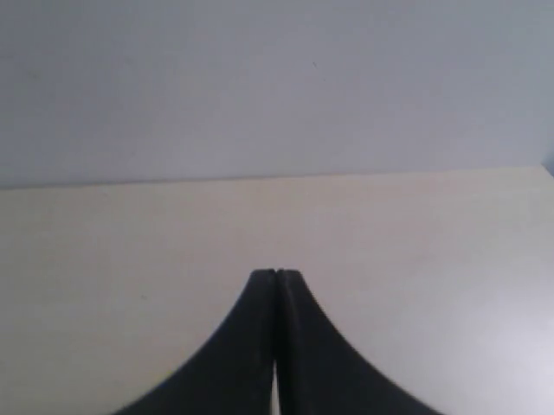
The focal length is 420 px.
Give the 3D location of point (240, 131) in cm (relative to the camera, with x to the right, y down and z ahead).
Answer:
(-3.7, -6.0, 45.0)

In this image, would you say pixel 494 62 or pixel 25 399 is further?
pixel 494 62

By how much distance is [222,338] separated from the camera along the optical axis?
8.1cm

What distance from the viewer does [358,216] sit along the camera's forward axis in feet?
1.825

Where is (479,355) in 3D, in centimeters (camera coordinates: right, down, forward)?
(22.7, 18.6, 47.9)

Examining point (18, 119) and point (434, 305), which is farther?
point (434, 305)

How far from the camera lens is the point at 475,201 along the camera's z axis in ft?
2.247

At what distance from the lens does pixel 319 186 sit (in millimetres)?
566

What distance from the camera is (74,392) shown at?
313 millimetres

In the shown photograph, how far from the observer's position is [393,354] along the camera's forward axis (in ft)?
1.434

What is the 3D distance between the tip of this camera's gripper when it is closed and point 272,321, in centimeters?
2.8

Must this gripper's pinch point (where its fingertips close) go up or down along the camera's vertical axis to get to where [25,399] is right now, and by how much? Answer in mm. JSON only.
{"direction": "down", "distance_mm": 115}

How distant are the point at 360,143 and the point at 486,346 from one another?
27.9 centimetres

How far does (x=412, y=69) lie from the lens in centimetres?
47.8

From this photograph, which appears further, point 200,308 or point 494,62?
point 494,62

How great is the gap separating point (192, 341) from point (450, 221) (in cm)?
42.3

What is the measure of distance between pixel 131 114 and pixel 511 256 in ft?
1.819

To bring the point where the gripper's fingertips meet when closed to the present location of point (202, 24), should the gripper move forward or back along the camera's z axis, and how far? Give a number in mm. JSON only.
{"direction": "forward", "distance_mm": 219}

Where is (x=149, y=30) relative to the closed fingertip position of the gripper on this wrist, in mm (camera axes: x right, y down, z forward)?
(-97, -151, 205)

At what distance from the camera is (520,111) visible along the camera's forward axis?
0.641 metres

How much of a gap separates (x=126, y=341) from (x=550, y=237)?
26.31 inches

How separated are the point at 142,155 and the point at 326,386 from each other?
389mm

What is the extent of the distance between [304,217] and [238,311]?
428 millimetres

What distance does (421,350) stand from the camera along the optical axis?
0.454m

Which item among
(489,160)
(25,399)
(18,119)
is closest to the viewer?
(25,399)

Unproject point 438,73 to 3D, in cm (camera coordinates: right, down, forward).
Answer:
(19.1, -13.4, 50.1)

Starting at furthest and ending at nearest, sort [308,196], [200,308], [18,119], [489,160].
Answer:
[489,160], [308,196], [200,308], [18,119]
